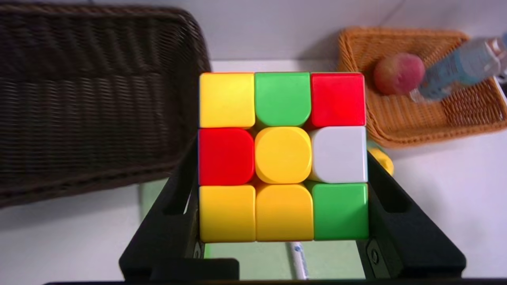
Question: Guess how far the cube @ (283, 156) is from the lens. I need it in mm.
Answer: 81 millimeters

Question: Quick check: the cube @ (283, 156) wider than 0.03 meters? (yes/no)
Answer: No

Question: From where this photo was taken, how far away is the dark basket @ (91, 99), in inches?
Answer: 13.3 inches

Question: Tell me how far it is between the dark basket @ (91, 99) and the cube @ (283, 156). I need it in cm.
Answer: 34.6 centimeters

